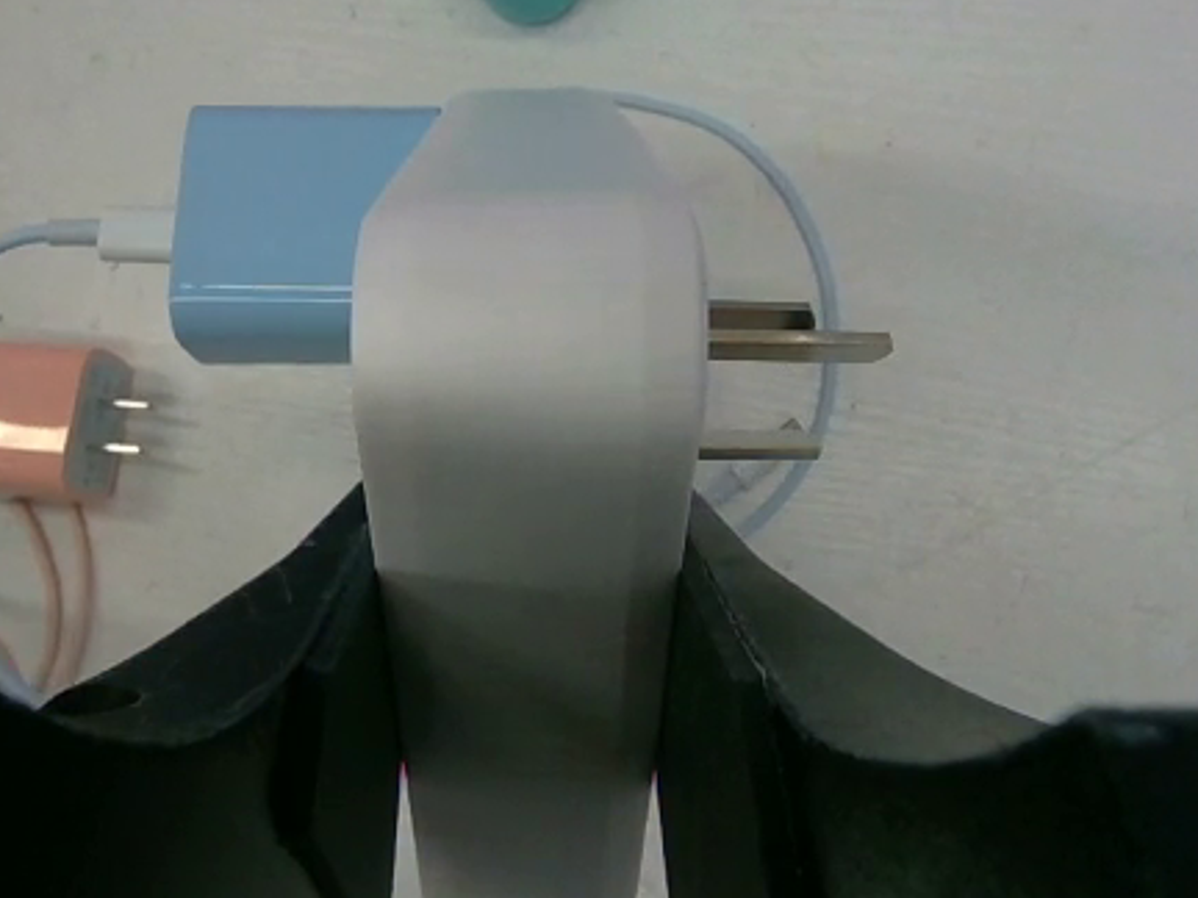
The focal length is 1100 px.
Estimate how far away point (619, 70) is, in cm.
30.2
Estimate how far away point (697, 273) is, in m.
0.095
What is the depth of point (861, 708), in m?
0.076
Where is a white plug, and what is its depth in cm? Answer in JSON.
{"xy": [525, 378], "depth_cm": 9.1}
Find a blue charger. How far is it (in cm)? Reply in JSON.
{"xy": [264, 234], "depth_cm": 17.1}
